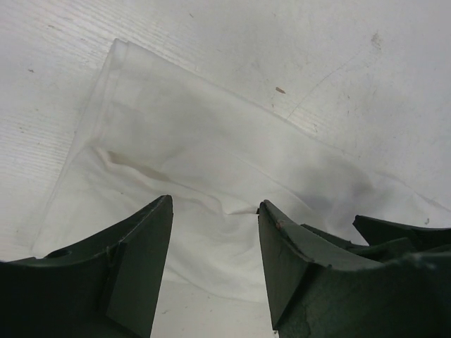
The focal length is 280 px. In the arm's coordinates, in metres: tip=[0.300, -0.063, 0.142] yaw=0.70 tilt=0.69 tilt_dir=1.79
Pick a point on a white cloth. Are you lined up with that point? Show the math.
White cloth: at (162, 132)
Spot straight below the gripper: (172, 153)
Gap right in the picture ~ -0.009 m
Gap up in the picture ~ 0.021 m
Picture right, in the arm's axes = (cos(yaw), sin(yaw)) = (cos(0.70), sin(0.70)) = (0.765, 0.644)
Picture up, in the arm's axes = (-sin(yaw), cos(yaw)) = (-0.644, 0.765)
Move = gap right * picture right + gap up * picture up = -0.009 * (0.765, 0.644) + 0.021 * (-0.644, 0.765) = (-0.020, 0.010) m
Target = tip + move = (0.300, -0.063) + (-0.020, 0.010) = (0.280, -0.053) m
Distance to move = sqrt((-0.020)**2 + 0.010**2) = 0.022 m
Lined up (within 0.02 m)? 0.022 >= 0.02, so no
